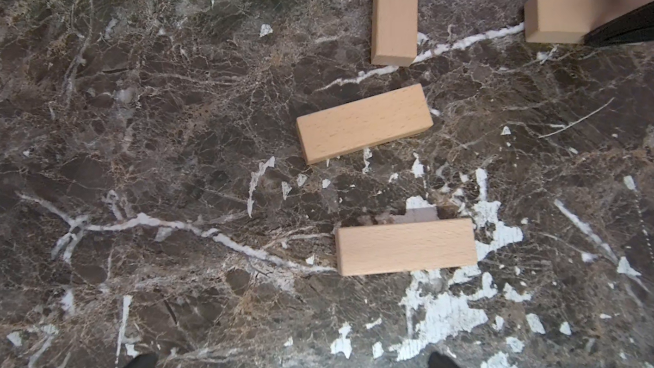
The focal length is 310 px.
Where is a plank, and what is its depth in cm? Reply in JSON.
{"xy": [375, 120], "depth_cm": 21.2}
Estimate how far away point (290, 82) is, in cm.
22.8
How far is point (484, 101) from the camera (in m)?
0.229
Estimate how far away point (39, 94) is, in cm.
22.1
